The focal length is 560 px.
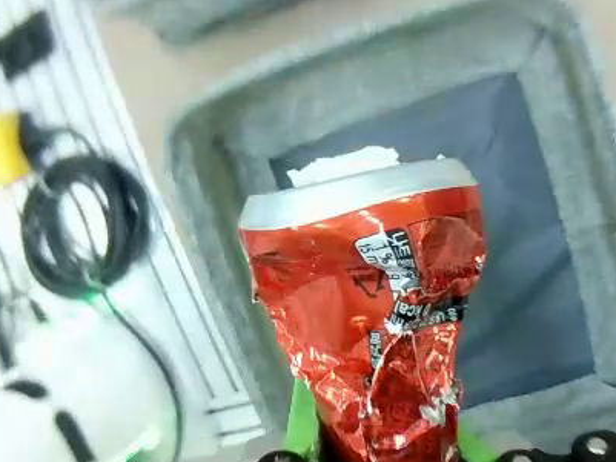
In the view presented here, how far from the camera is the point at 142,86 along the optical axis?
14.41 inches

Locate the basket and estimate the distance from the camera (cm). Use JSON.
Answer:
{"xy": [610, 184], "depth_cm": 25.9}

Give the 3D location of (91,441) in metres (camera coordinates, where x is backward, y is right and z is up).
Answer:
(-0.449, -0.196, -0.184)

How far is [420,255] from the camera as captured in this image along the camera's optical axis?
0.10 metres

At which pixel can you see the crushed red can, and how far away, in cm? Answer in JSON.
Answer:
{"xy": [370, 321], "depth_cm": 10.7}

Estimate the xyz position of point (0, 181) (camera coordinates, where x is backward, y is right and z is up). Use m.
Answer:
(-0.518, -0.318, 0.053)

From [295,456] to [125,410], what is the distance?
0.45 metres

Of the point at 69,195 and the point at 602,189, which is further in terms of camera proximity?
the point at 69,195

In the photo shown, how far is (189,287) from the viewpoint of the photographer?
542 mm

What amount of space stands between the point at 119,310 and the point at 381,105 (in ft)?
1.20

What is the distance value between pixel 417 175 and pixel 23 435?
0.42 m

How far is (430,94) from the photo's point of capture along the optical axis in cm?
31.4

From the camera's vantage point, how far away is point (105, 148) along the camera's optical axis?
54.4 cm

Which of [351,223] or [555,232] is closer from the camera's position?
[351,223]

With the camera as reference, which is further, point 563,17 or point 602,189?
point 602,189

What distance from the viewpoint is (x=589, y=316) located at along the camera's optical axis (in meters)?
0.32

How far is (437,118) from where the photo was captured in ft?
1.04

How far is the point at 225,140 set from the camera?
340 mm
